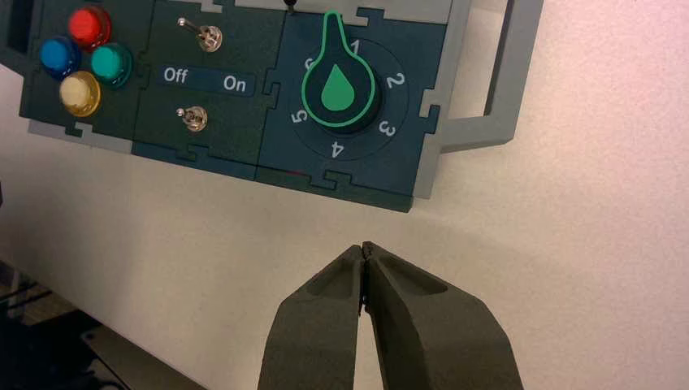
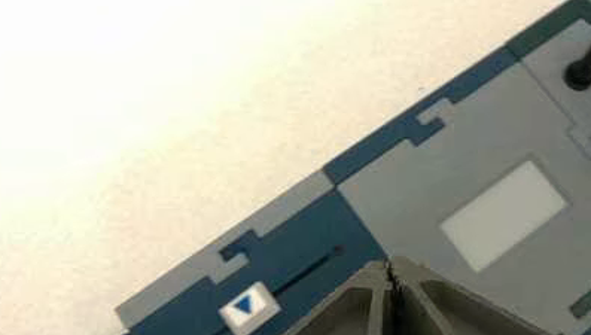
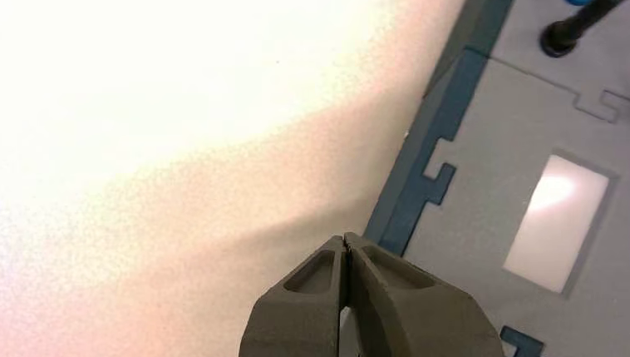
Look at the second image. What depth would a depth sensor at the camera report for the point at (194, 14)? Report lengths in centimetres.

Approx. 39.2 centimetres.

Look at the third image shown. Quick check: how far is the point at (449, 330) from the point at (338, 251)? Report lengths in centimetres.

Approx. 5.1 centimetres.

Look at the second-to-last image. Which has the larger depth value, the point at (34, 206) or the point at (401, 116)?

The point at (34, 206).

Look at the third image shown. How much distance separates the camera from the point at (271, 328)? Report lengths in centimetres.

Approx. 7.2 centimetres.

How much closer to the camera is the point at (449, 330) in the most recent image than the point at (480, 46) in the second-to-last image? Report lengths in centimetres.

30.1 centimetres.

